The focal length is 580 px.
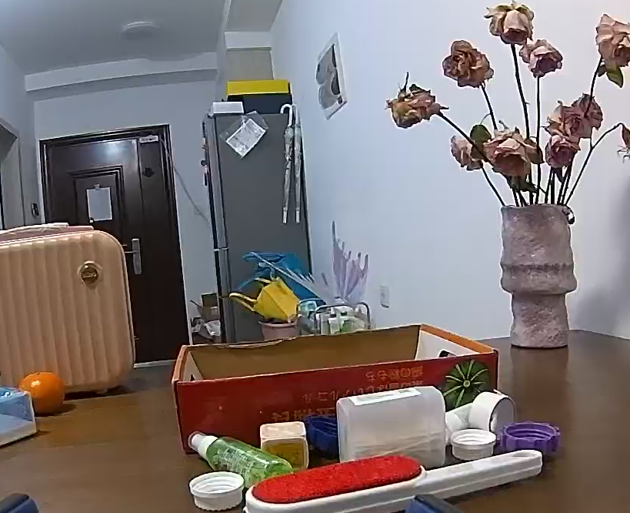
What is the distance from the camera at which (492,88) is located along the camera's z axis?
1.400 meters

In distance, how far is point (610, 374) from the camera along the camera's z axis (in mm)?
714

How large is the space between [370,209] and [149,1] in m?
2.416

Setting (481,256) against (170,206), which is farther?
(170,206)

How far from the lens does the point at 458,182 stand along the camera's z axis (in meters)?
1.654

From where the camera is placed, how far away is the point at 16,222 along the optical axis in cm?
408.7

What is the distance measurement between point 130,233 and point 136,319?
2.572ft

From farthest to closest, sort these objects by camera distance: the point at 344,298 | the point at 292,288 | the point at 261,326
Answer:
the point at 261,326
the point at 292,288
the point at 344,298

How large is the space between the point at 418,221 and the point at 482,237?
1.404ft

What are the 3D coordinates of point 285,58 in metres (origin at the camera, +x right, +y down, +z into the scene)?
(-0.160, -1.306, 3.641)

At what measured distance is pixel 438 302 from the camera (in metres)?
1.864

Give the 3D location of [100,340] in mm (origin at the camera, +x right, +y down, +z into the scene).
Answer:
(-301, 113, 763)

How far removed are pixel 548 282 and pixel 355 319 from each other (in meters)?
1.589

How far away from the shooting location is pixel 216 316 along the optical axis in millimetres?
4341

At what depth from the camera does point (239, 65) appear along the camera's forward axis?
4.095 m

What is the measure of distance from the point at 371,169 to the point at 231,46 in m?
2.233

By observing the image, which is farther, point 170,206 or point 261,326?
point 170,206

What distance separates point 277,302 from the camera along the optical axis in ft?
9.941

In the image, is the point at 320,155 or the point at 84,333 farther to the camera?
the point at 320,155

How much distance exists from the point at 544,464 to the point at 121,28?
438.9 centimetres

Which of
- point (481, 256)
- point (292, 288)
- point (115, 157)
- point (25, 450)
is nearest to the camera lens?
point (25, 450)

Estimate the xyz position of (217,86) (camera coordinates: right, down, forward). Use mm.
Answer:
(-824, -1539, 4960)

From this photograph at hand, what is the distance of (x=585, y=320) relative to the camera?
44.05 inches
